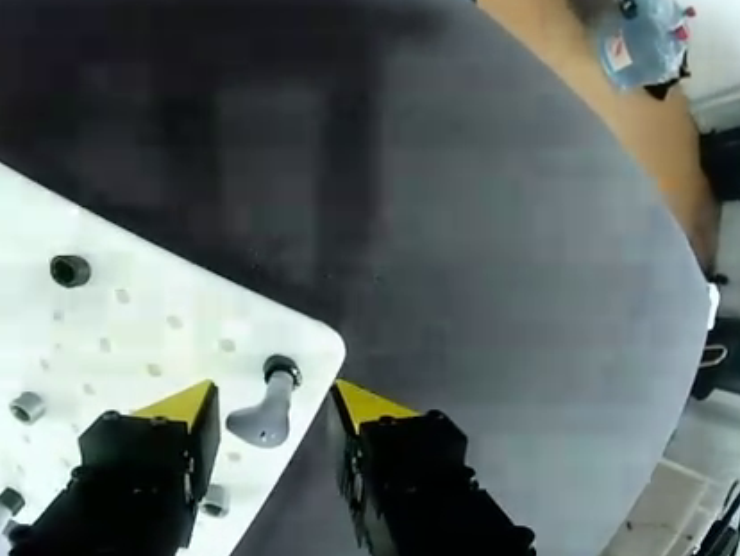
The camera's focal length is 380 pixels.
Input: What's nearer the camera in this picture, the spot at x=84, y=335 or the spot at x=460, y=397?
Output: The spot at x=84, y=335
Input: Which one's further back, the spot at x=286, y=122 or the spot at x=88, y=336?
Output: The spot at x=286, y=122
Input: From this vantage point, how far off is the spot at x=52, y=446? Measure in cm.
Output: 9.9 centimeters
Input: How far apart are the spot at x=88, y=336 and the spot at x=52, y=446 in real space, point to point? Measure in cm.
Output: 5.4 centimeters
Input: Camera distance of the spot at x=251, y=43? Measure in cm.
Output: 12.2 centimeters
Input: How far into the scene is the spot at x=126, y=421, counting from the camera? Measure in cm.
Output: 8.5 centimeters
